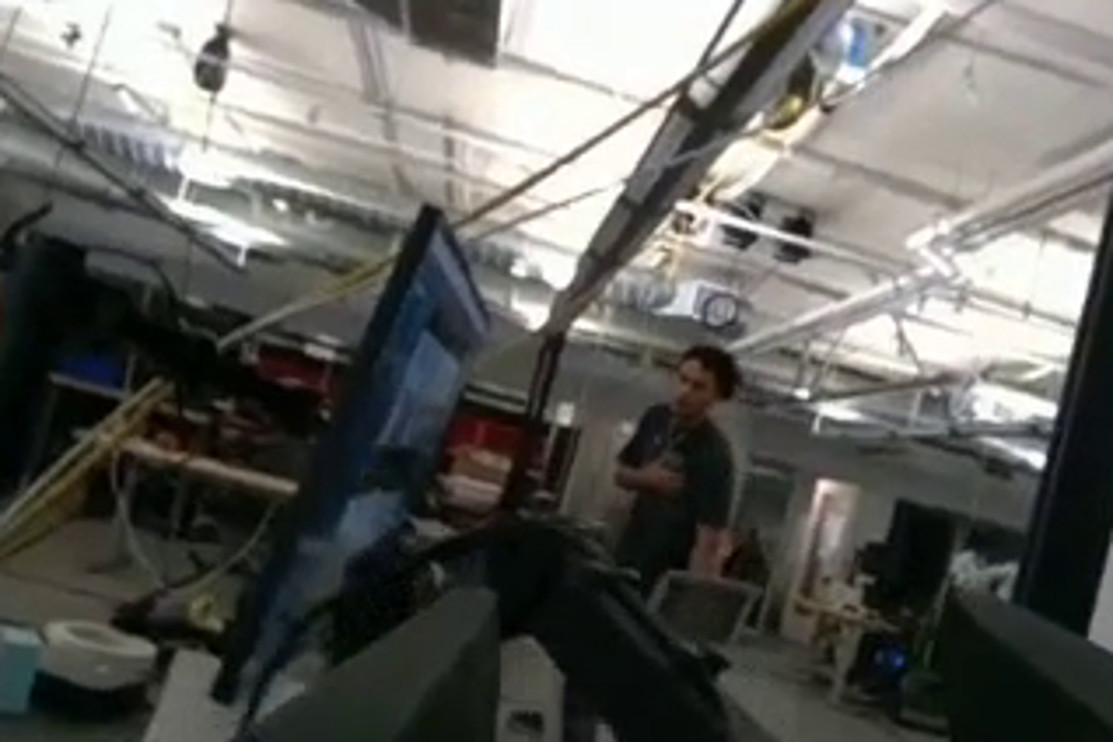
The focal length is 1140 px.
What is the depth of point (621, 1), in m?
3.811
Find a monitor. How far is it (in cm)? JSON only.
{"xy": [337, 519], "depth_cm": 95.6}
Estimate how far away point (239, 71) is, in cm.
513.7
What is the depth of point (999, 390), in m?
5.383
